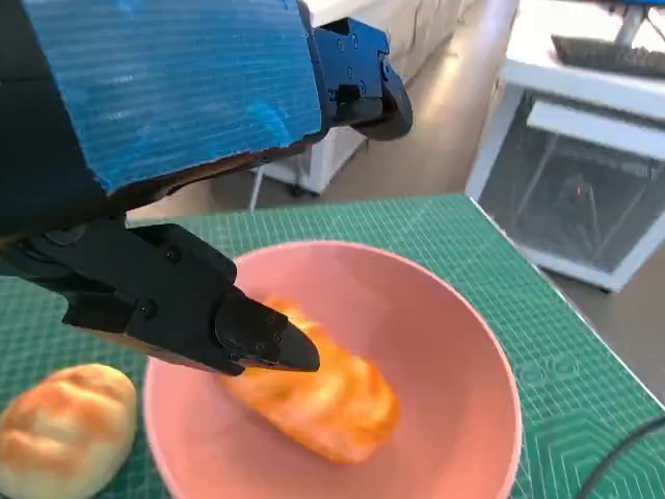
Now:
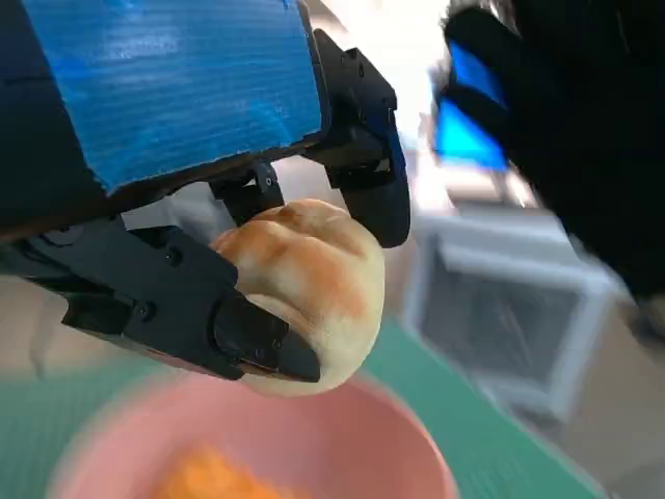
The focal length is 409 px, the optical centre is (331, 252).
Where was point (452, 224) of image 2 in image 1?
[545, 70]
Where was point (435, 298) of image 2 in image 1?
[507, 158]
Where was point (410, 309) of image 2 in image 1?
[477, 167]
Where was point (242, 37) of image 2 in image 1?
on the gripper
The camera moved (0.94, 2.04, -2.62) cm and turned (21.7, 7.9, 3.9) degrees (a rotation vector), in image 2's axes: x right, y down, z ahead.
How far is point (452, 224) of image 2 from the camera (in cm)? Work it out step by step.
In image 1: (545, 70)
Lens distortion: small
With the camera's turn undone = (545, 70) rotated by (-21.7, -7.9, -3.9) degrees = (456, 231)
Disparity in y = 231 − 224 = 7 px, too small to triangulate
Estimated depth ≈ 104.6 cm
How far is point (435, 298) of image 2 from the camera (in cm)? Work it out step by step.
In image 1: (507, 158)
Lens distortion: small
With the camera's turn undone = (507, 158) rotated by (-21.7, -7.9, -3.9) degrees = (439, 307)
Disparity in y = 307 − 298 = 9 px, too small to triangulate
Estimated depth ≈ 126.4 cm
